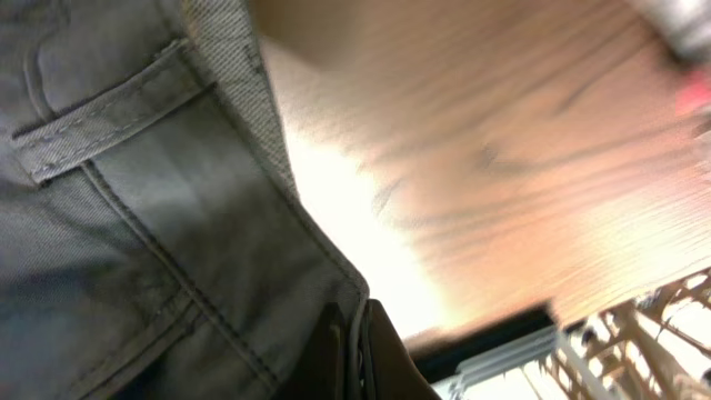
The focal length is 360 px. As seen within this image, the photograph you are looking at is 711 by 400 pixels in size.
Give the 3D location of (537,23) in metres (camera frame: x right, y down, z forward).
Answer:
(0.091, -0.086, 0.176)

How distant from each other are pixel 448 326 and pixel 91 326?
0.262 metres

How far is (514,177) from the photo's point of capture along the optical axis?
233mm

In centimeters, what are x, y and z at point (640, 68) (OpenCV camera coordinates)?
(16.8, -7.6, 20.8)

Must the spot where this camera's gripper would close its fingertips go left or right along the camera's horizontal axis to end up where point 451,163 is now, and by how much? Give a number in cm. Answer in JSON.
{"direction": "right", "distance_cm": 5.9}

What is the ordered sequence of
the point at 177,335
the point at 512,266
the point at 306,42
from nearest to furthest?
1. the point at 306,42
2. the point at 177,335
3. the point at 512,266

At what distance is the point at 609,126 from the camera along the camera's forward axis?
0.228 meters

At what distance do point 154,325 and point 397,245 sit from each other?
0.488 feet

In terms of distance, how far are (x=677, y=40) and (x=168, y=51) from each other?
0.266 m

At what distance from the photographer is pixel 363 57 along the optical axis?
16.6 centimetres

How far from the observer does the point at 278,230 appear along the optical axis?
0.176m

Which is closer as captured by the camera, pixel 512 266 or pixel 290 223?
pixel 290 223

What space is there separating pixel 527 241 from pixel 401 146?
0.481 ft

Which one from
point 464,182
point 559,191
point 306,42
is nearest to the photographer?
point 306,42

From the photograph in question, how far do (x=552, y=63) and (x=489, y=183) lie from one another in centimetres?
7.7

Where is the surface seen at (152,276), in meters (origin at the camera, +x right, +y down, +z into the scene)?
(-0.102, 0.040, 0.184)

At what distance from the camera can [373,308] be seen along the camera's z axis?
0.089 meters

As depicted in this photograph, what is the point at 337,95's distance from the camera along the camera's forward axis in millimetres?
173

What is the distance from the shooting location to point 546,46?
18.4 cm

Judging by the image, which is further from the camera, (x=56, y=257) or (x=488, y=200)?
(x=488, y=200)

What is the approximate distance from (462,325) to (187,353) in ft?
0.763

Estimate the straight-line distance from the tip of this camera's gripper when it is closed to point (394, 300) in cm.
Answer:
19.2

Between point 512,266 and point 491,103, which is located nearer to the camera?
point 491,103

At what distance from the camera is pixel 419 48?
0.556 ft

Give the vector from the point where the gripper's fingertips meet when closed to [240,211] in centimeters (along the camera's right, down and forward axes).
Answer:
(-5.5, -2.8, 8.4)

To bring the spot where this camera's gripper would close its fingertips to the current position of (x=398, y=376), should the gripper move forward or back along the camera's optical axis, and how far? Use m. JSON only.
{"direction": "back", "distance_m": 0.034}

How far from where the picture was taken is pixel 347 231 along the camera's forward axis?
0.225 metres
